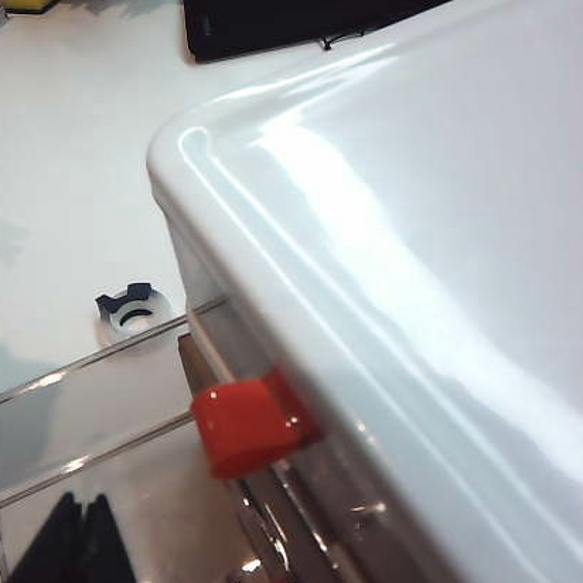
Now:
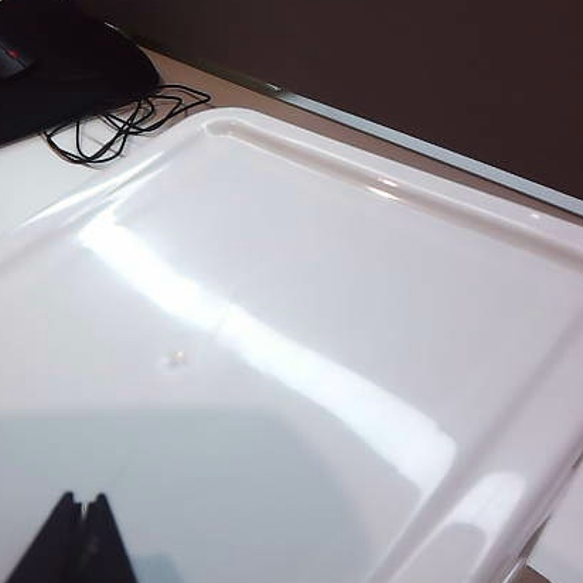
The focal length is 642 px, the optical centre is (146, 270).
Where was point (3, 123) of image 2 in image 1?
[282, 25]
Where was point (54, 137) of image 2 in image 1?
[333, 45]
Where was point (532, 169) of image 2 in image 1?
out of view
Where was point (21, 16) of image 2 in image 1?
out of view
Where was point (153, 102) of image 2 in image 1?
hidden
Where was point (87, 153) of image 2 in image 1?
hidden
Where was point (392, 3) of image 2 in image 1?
out of view
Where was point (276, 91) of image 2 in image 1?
out of view
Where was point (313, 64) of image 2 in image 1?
out of view
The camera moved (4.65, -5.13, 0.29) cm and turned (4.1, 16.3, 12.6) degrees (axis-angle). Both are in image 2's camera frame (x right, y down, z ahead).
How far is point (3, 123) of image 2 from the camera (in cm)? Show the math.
In image 1: (282, 25)
Lens distortion: small
With the camera's turn undone = (282, 25) rotated by (-4.1, -16.3, -12.6) degrees = (48, 75)
Shift in y = 75 - 123 = -48 px
Pixels from centre = 75 - 270 = -195 px
Depth = (focal length × move down - pixels from centre × move ahead) / shift = (642 × (-5.13) - (-195) × 0.29) / (-48) = (-3293.46 - (-56.55)) / (-48) = -3236.91 / (-48) = 67.4 cm
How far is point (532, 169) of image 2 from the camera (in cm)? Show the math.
In image 1: out of view, so can't triangulate
Estimated depth ≈ 46.8 cm
